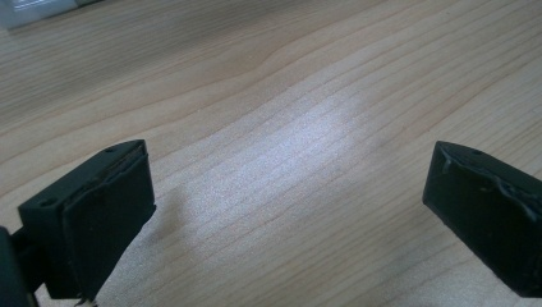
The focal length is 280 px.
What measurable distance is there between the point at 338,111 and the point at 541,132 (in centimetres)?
9.9

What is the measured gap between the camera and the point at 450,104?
136mm

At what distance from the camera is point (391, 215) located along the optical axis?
0.371 feet

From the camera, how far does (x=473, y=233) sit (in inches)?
2.77

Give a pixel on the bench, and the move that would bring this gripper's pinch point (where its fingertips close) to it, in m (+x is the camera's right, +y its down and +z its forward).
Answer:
[288, 96], offset (-0.002, -0.029, 0.021)

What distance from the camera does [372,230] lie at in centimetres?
11.0

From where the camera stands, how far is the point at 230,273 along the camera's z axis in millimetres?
101

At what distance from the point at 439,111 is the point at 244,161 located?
3.83 inches

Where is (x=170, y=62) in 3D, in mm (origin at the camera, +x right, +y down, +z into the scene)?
(-50, -45, 136)

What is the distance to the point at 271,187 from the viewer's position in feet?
0.376

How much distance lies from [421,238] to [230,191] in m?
0.079

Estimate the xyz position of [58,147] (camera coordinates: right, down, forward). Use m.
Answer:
(-0.090, -0.003, 0.116)

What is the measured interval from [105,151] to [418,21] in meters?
0.171

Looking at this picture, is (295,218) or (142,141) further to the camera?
(295,218)

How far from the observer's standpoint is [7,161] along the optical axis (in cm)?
11.2

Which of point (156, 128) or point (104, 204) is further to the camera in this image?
point (156, 128)

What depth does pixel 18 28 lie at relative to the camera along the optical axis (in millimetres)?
139

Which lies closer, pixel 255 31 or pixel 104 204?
pixel 104 204
